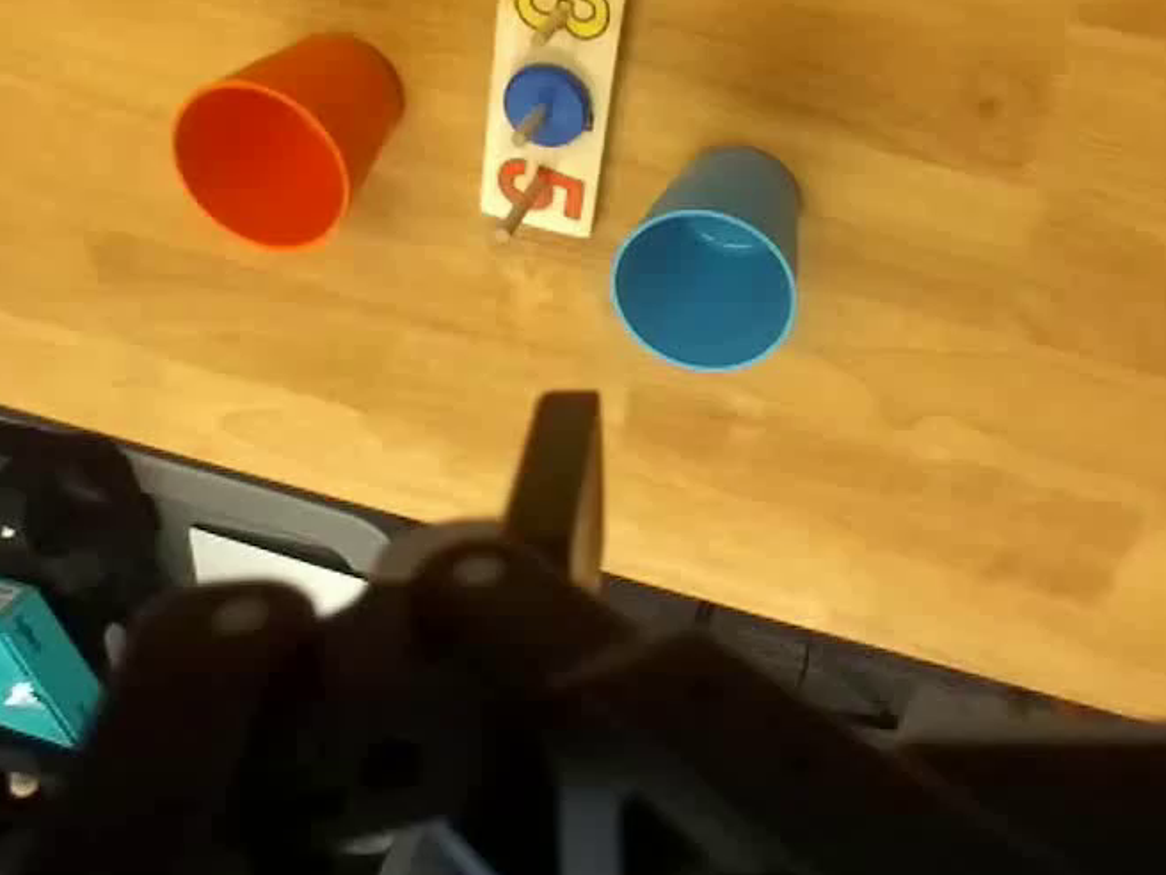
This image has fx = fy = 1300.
If the blue disc were pushed toward the left edge of the photo, would it get horizontally farther from the orange cup at pixel (x=246, y=139)? no
If the wrist camera were rolled a full turn about its viewing axis before the shot, which side of the blue disc would the orange cup at pixel (x=246, y=139) appear on, left or right? left
